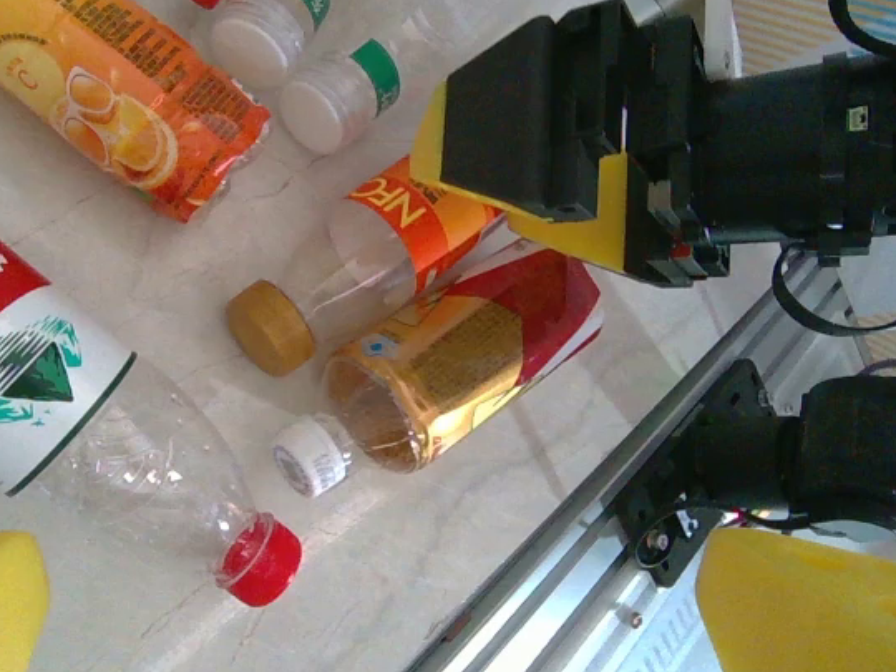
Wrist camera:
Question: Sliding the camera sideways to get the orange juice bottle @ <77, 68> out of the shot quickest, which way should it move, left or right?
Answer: Right

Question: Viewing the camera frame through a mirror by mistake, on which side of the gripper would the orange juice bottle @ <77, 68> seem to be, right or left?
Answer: Right

